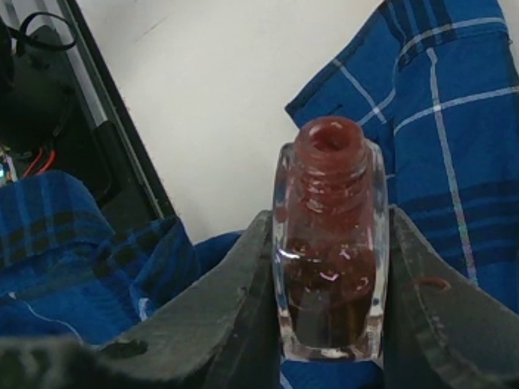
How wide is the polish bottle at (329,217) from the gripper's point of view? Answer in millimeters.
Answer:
21
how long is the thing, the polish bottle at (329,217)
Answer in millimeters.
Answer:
47
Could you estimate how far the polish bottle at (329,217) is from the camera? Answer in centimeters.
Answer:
11.5
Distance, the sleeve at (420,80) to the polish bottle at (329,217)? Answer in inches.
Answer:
8.6
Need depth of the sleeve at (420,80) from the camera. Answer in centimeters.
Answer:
32.4
